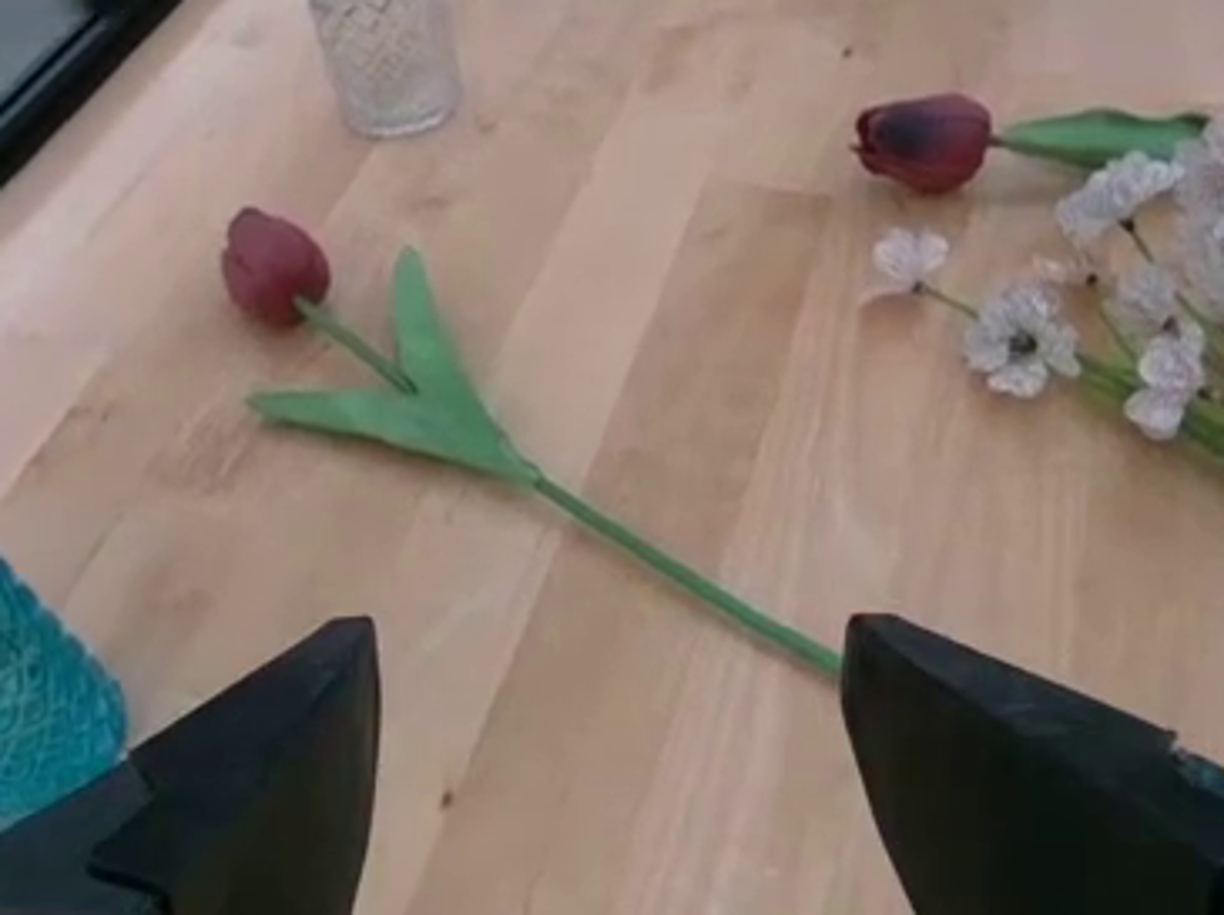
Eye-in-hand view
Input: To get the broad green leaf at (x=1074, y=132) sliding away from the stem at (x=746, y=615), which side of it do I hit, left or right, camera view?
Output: left
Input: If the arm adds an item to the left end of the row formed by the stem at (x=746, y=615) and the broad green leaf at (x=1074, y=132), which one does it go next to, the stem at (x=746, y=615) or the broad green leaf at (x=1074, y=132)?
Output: the stem
